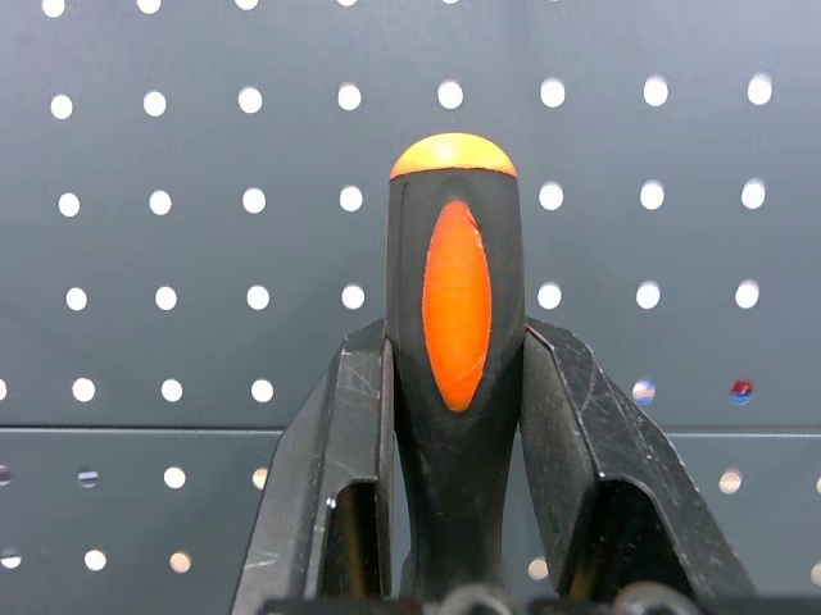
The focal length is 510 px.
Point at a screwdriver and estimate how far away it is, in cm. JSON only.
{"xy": [452, 294], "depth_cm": 7.9}
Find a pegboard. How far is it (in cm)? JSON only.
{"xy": [194, 154], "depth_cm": 13.6}
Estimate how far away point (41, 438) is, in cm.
14.1
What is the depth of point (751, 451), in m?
0.137
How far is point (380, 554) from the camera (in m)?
0.063
